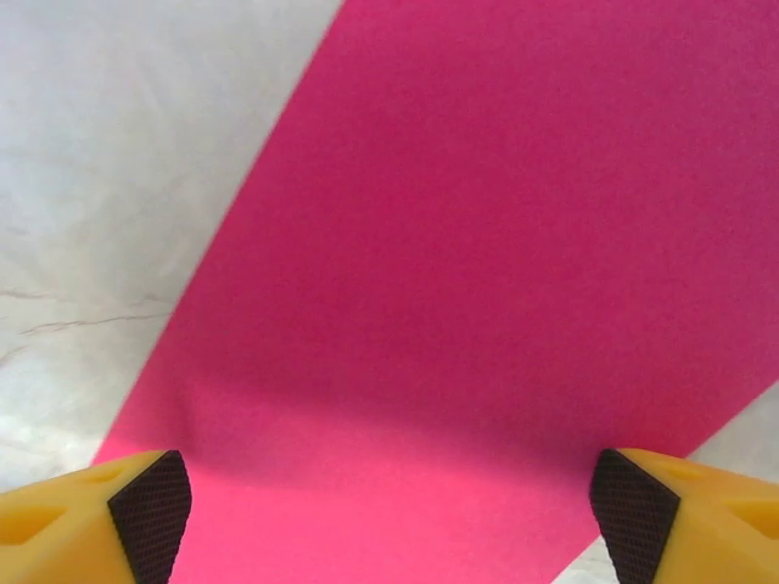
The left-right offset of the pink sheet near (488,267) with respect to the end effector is 0.017 meters to the right.
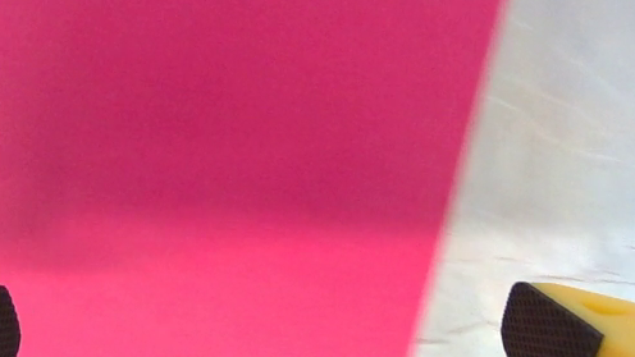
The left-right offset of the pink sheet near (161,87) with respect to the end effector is 0.022 meters to the left.
